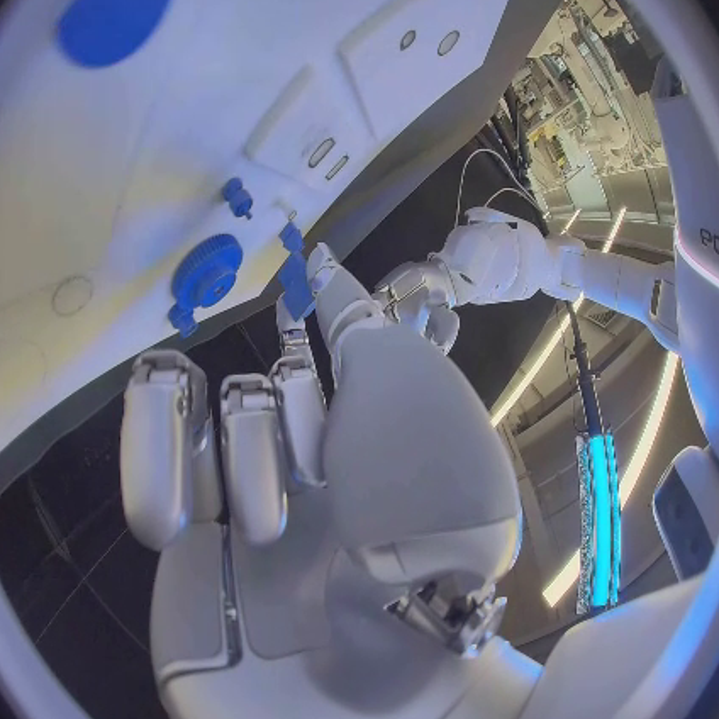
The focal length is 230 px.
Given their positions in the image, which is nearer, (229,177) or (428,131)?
(229,177)

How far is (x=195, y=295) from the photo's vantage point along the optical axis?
0.460 feet

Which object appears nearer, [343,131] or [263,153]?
[263,153]

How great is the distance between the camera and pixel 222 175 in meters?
0.096

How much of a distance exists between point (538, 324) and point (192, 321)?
1741 mm

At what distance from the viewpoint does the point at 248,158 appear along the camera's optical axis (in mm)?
101

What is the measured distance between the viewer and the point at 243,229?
0.156 metres

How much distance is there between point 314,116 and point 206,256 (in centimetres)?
10.0

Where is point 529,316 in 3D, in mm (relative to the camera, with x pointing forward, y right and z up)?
(1214, 1080, 210)

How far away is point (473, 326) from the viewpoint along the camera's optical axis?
109.4 cm

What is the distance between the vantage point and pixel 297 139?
109 mm

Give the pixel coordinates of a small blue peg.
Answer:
[294,280]

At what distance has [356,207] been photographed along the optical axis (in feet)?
1.132

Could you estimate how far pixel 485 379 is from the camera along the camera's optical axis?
1.199 m

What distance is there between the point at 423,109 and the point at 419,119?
23 millimetres

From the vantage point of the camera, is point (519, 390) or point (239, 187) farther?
point (519, 390)

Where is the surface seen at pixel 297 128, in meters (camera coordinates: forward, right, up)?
(0.101, -0.034, 0.105)
